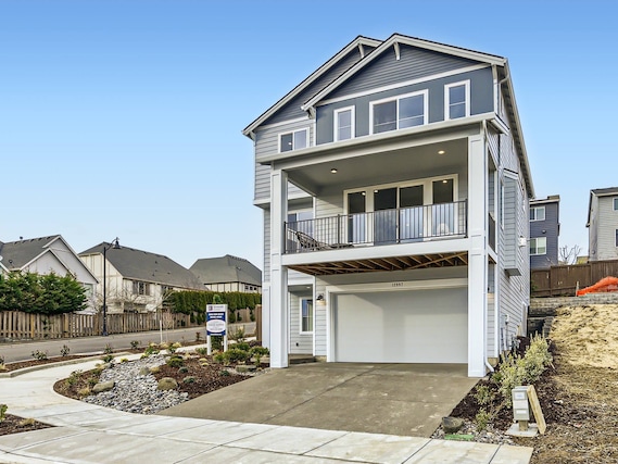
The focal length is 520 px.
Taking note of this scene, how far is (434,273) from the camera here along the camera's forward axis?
14801 millimetres

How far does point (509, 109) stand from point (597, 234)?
27.1m

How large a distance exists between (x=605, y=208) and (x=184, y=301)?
33.7 metres

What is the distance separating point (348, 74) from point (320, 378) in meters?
9.08

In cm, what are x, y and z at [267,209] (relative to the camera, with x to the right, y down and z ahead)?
(-149, -82, 1878)

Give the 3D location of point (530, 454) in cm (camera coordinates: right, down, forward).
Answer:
(283, 285, 679)

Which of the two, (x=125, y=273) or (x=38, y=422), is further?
(x=125, y=273)

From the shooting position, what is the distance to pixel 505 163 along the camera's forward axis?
53.9 ft

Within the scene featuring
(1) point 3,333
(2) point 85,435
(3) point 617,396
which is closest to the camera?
(2) point 85,435

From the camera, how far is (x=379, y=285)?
1541 cm

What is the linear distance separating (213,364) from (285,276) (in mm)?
3209

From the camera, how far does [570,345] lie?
54.7ft

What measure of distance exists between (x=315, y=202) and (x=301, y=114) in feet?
11.7

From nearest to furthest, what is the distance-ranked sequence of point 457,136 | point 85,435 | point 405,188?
point 85,435 < point 457,136 < point 405,188

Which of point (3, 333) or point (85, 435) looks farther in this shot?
point (3, 333)

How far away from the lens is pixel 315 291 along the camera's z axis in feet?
54.0

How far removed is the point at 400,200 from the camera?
605 inches

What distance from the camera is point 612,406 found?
365 inches

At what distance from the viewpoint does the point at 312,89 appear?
1834cm

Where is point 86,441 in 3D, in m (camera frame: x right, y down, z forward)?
(-3.35, 3.15, 7.80)

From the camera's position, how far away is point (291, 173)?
1505 centimetres

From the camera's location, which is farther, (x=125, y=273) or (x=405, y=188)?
(x=125, y=273)

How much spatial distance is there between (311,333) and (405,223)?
554 cm
